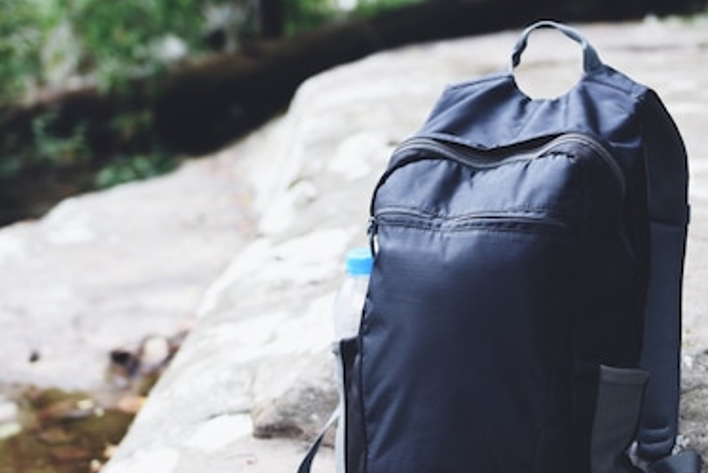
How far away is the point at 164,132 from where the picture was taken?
711 centimetres

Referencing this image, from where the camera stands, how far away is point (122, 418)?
3149 millimetres

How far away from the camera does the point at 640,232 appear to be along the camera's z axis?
1749 mm

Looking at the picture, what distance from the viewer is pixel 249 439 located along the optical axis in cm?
244

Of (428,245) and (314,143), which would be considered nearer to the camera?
(428,245)

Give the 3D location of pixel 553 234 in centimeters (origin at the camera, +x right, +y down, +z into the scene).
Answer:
(34, 0, 162)

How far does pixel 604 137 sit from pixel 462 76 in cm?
334

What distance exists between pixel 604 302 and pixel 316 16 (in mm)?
7747

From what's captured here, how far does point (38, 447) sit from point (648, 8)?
6941 millimetres

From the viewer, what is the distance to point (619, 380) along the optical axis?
5.56 feet

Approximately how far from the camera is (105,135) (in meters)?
7.09

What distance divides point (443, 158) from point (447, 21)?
5.99 metres

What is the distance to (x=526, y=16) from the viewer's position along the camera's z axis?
8.16 meters

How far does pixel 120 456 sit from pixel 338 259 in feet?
3.07

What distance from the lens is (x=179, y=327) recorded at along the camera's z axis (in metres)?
3.68

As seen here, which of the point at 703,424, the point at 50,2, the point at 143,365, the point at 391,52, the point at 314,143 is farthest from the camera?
the point at 50,2

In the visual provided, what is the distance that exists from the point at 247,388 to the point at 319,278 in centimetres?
53

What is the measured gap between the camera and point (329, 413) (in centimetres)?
237

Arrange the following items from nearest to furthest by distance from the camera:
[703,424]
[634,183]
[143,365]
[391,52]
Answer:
[634,183] → [703,424] → [143,365] → [391,52]

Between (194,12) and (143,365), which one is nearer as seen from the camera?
(143,365)

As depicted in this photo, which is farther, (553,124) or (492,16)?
(492,16)

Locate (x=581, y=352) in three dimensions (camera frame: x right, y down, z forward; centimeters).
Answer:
(40, 20, 166)

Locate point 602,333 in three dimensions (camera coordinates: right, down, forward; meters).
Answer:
(0.44, 0.17, 1.68)
